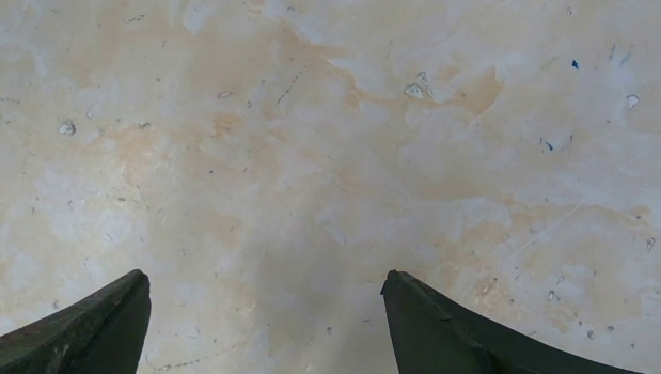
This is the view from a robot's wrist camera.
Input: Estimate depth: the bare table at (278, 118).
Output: ~21 centimeters
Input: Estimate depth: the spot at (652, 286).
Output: ~19 centimeters
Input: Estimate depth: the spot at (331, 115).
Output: ~21 centimeters
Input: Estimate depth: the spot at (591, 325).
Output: ~19 centimeters
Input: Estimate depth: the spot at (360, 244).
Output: ~20 centimeters
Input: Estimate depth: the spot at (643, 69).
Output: ~20 centimeters
